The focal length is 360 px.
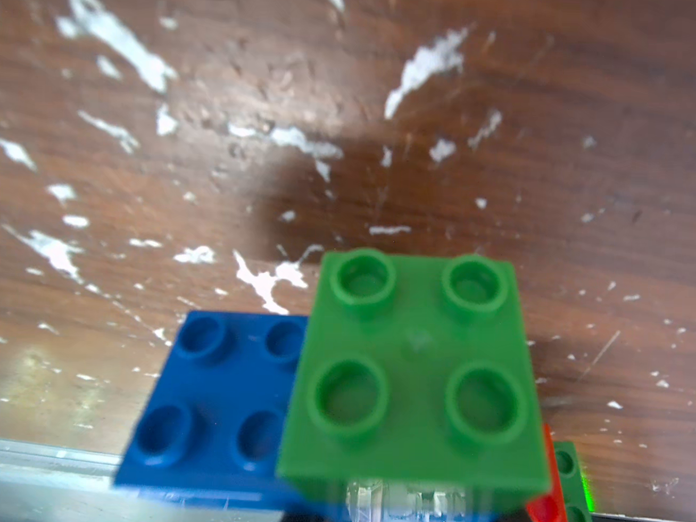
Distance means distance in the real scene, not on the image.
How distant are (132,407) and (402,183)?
180mm

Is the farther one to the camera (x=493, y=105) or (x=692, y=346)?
(x=692, y=346)

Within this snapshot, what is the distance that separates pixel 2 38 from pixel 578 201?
112 millimetres

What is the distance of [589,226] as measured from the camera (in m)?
0.077

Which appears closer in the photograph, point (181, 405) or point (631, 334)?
point (181, 405)

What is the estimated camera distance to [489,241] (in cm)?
8.4

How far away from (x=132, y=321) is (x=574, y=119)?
0.140m

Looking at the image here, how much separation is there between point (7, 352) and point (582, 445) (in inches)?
10.00

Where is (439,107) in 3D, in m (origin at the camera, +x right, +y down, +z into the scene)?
(0.017, -0.026, 0.065)

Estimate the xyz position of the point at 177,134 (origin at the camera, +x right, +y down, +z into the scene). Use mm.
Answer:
(-34, -24, 79)

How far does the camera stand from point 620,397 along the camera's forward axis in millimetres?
126

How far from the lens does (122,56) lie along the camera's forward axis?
0.229 ft

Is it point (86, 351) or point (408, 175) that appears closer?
point (408, 175)

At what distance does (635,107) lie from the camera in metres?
0.059

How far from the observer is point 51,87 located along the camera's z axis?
0.250 ft

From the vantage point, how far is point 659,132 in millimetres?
60

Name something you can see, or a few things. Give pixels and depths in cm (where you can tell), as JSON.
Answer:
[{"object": "green brick", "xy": [412, 376], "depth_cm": 5.0}, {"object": "green leg", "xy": [573, 502]}]

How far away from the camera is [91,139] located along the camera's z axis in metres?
0.083
